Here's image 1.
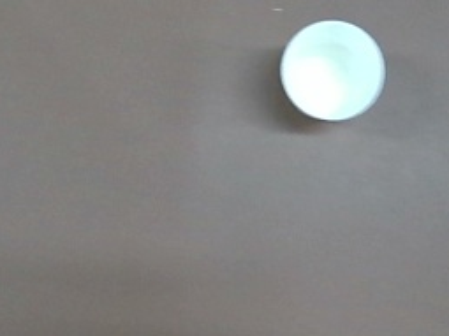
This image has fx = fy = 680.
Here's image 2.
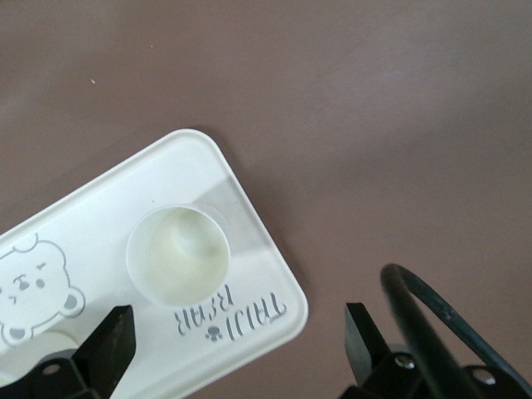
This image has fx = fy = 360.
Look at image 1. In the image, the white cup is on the right.
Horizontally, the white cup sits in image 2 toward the left.
